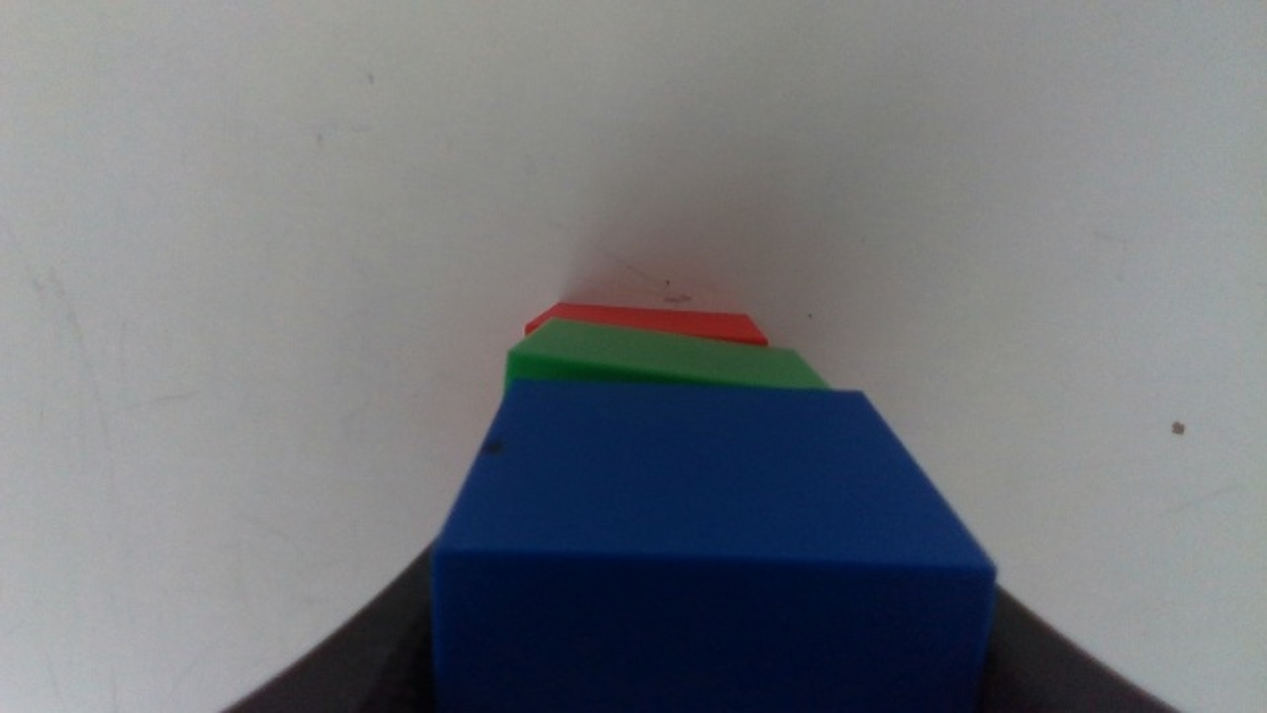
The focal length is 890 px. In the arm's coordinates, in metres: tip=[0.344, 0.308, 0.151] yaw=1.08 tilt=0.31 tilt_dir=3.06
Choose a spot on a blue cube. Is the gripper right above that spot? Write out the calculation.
Blue cube: at (705, 555)
Spot straight below the gripper: (683, 593)
Offset right in the image ≈ 0.004 m
Offset up in the image ≈ 0.014 m
Image right, in the arm's axes = (cos(yaw), sin(yaw)) = (cos(1.08), sin(1.08)) = (0.471, 0.882)
Image up, in the arm's axes = (-sin(yaw), cos(yaw)) = (-0.882, 0.471)
Move = offset right × image right + offset up × image up = 0.004 × (0.471, 0.882) + 0.014 × (-0.882, 0.471) = (-0.010, 0.010) m
Goal = tip + move = (0.344, 0.308) + (-0.010, 0.010) = (0.334, 0.318) m
Distance to move = √((-0.010)² + 0.010²) = 0.014 m
Lined up (within 0.02 m)? 0.014 < 0.02, so yes
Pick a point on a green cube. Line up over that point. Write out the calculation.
Green cube: at (664, 361)
Spot straight below the gripper: (683, 593)
Offset right in the image ≈ -0.007 m
Offset up in the image ≈ 0.027 m
Image right, in the arm's axes = (cos(yaw), sin(yaw)) = (cos(1.08), sin(1.08)) = (0.471, 0.882)
Image up, in the arm's axes = (-sin(yaw), cos(yaw)) = (-0.882, 0.471)
Move = offset right × image right + offset up × image up = -0.007 × (0.471, 0.882) + 0.027 × (-0.882, 0.471) = (-0.027, 0.007) m
Goal = tip + move = (0.344, 0.308) + (-0.027, 0.007) = (0.317, 0.315) m
Distance to move = √((-0.027)² + 0.007²) = 0.028 m
Lined up to begin with (within 0.02 m)? 0.028 ≥ 0.02, so no
